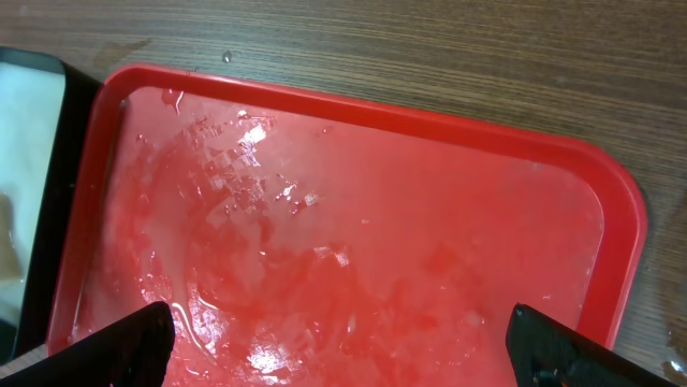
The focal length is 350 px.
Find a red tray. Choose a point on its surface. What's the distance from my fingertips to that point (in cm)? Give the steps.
Where the fingertips would meet: pixel (339, 320), depth ≈ 9.5 cm
Red tray: pixel (341, 227), depth ≈ 24.5 cm
Forward = object depth - fingertip depth = 24.5 - 9.5 = 15.0 cm
Right of the fingertips ≈ 0.1 cm
Down from the fingertips ≈ -1.0 cm
Distance = sqrt(forward^2 + right^2 + down^2) = sqrt(15.0^2 + 0.1^2 + (-1.0)^2) = 15.0 cm
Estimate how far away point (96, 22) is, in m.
0.325
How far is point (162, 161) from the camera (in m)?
0.293
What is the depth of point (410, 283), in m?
0.231
